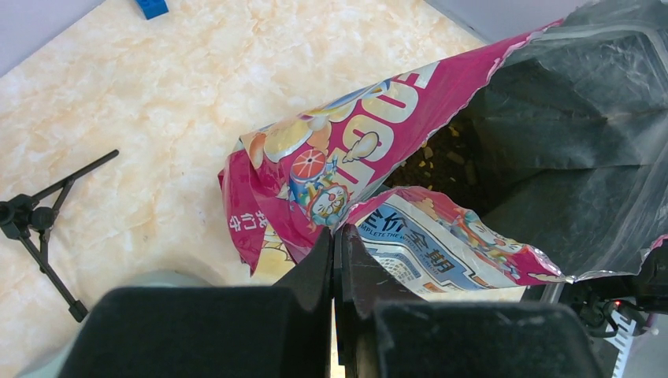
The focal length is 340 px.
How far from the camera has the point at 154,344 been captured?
0.031 meters

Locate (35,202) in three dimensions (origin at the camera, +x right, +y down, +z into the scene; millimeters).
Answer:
(-296, 13, 328)

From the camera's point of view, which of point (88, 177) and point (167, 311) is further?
point (88, 177)

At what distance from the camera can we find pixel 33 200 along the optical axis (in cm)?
32.5

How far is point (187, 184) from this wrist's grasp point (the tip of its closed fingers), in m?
0.327

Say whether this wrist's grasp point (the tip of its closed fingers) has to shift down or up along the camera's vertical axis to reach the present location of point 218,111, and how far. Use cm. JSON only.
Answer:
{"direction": "up", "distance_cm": 12.2}

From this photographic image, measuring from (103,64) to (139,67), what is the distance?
1.68 inches

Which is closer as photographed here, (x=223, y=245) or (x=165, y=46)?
(x=223, y=245)

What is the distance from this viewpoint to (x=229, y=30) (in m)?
0.486

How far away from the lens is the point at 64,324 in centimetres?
3.1

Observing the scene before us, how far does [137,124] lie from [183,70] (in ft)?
0.313

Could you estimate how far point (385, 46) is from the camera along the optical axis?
53.2 centimetres

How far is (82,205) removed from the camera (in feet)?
1.271

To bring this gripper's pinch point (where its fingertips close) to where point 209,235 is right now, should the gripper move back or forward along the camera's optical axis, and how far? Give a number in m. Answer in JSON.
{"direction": "forward", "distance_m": 0.257}

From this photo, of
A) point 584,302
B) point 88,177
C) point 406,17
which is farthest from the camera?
point 406,17

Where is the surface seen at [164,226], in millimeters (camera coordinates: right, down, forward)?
(-207, 44, 399)

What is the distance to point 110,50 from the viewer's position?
1.454 ft

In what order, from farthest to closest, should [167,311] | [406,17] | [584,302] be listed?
[406,17] > [584,302] > [167,311]

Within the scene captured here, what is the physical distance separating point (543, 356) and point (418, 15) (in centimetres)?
62.3

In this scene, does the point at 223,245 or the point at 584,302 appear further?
the point at 584,302

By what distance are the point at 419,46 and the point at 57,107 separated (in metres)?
0.508

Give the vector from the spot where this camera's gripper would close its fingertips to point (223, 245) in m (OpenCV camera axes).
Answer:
(-0.139, 0.048, 0.257)

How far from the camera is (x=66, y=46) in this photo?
0.434m

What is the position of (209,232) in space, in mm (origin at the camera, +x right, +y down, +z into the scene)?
(-155, 52, 407)

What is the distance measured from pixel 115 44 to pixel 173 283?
33.0cm

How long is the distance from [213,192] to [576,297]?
0.495m

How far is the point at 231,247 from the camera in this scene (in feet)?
1.337
